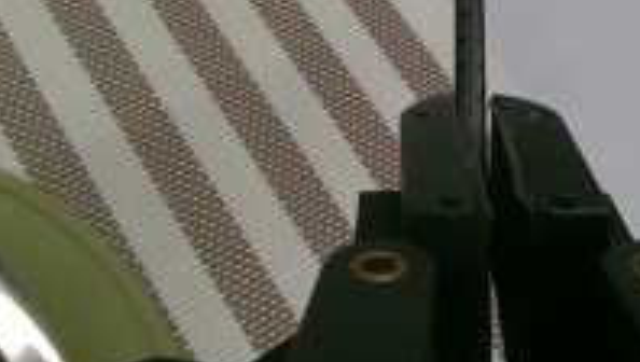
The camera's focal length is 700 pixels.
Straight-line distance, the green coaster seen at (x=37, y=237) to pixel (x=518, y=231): 4.5 inches.
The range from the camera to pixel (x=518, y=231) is 3.2 inches.
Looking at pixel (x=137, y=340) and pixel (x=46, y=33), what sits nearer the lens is pixel (x=137, y=340).
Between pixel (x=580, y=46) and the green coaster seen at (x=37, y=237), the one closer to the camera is the green coaster seen at (x=37, y=237).
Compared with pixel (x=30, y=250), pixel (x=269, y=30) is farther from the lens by 1.1 inches.
